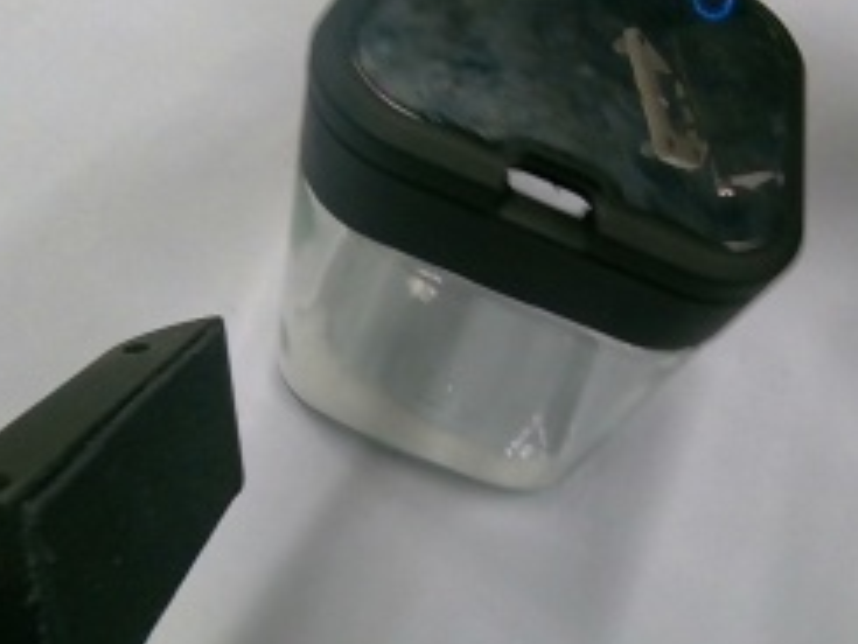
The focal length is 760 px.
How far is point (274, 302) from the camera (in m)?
0.17
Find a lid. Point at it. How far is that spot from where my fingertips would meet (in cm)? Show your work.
Where the fingertips would meet: at (586, 349), depth ≈ 11.2 cm
Lid: at (551, 134), depth ≈ 10.4 cm
Forward = object depth - fingertip depth = 10.4 - 11.2 = -0.8 cm
Right of the fingertips ≈ -0.5 cm
Down from the fingertips ≈ -3.0 cm
Distance = √(forward² + right² + down²) = √((-0.8)² + (-0.5)² + (-3.0)²) = 3.1 cm
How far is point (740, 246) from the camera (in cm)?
10.5
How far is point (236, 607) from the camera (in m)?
0.14
